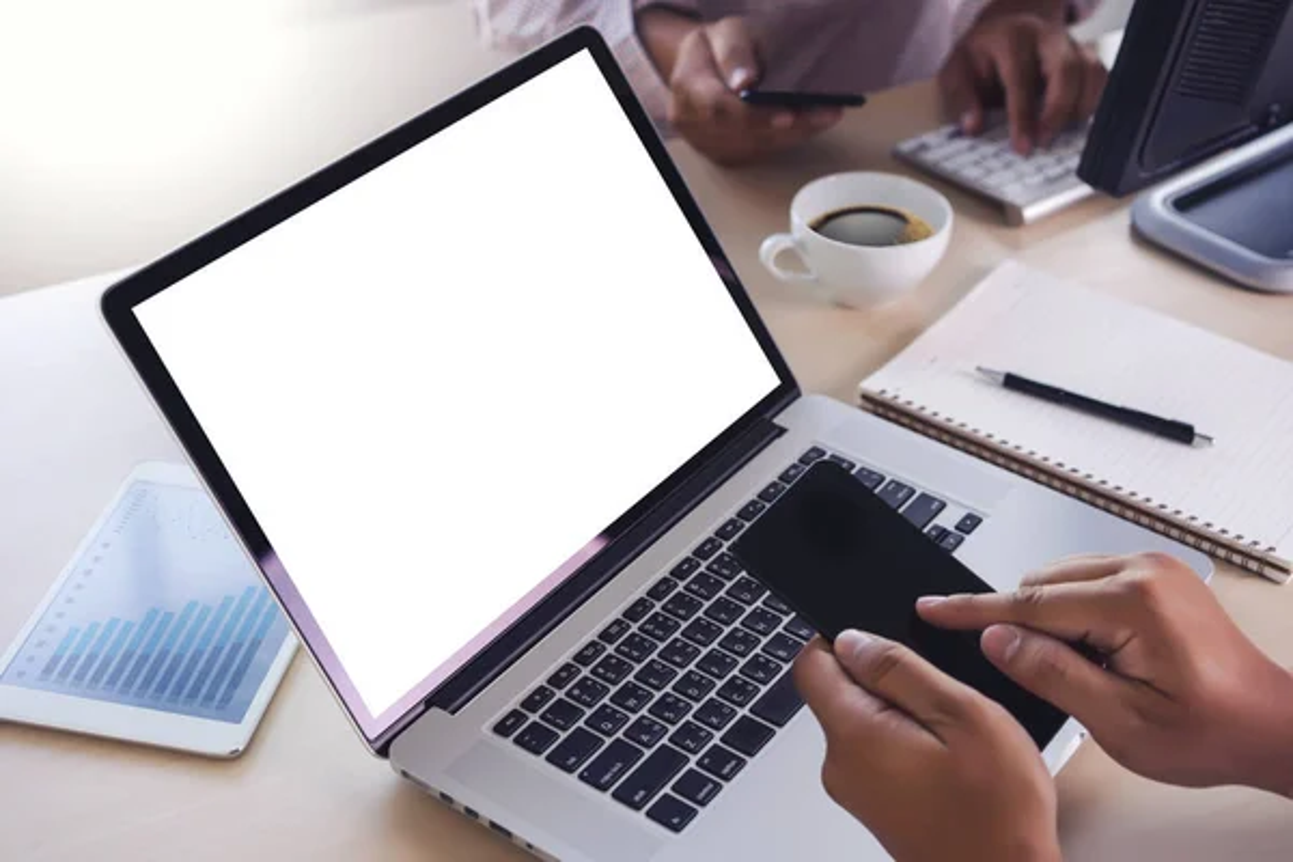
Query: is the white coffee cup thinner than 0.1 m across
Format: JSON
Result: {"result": true}
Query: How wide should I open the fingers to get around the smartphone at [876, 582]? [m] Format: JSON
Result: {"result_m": 0.061}
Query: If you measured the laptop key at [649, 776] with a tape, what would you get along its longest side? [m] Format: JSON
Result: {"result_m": 0.035}
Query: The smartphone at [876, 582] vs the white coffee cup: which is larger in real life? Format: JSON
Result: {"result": "smartphone"}
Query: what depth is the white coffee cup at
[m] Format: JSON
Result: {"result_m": 1.112}
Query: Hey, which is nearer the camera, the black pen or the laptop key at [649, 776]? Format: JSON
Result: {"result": "laptop key"}
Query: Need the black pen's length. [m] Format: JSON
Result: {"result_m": 0.127}
